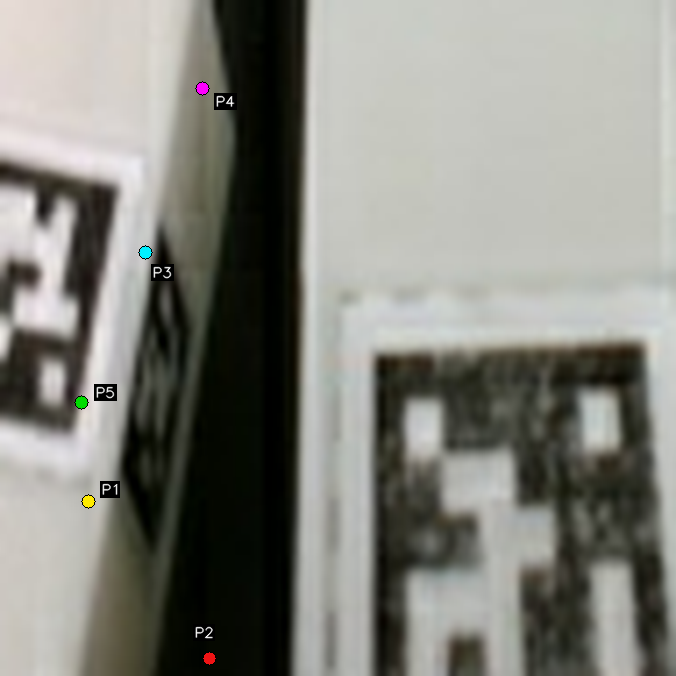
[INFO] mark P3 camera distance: 13.8cm.
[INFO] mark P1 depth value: 13.1cm.
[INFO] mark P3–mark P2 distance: 3.5cm.
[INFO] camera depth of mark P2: 15.5cm.
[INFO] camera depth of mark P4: 15.2cm.
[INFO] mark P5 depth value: 13.4cm.
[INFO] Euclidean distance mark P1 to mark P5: 0.7cm.
